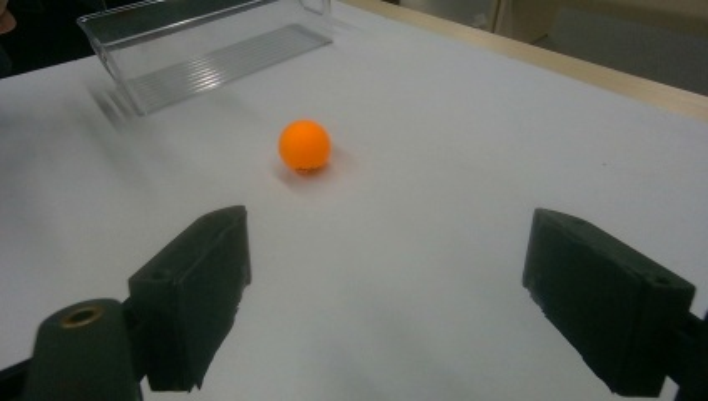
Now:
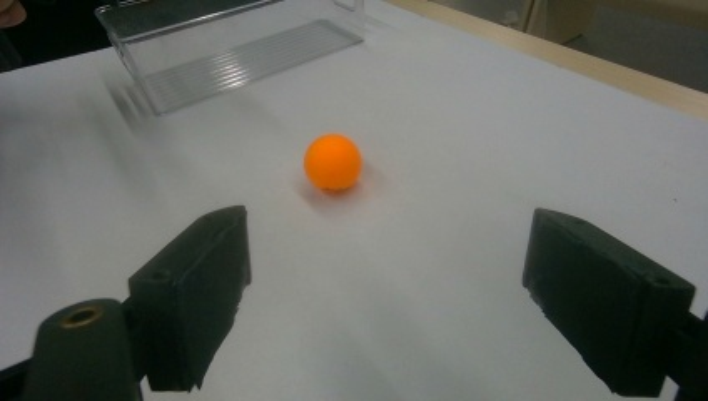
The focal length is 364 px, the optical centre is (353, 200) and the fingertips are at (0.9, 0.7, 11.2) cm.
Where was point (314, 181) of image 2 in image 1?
[288, 162]
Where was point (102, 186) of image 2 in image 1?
[93, 180]
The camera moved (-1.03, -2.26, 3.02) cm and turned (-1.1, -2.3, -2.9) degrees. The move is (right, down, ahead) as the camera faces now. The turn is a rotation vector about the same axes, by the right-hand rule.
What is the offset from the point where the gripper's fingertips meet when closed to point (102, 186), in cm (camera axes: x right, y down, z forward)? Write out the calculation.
In image 1: (93, 180)
Lens distortion: small
Corrected for the turn = (93, 180) rotated by (1.1, 2.3, 2.9) degrees = (116, 161)
Parallax in y = 161 - 186 = -25 px
Pixels from centre = 161 - 200 = -39 px
Depth = (focal length · move down - pixels from centre · move ahead) / parallax = (364 · (-2.26) - (-39) · 3.02) / (-25) = (-822.64 - (-117.78)) / (-25) = -704.86 / (-25) = 28.2 cm
Right of the camera ≈ -19.6 cm
Down from the camera ≈ -1.1 cm
Offset = (right, down, depth) - fingertips = (-19.6, -1.1, 28.2) - (0.9, 0.7, 11.2) = (-20.5, -1.8, 17.0) cm
Between the fingers? no
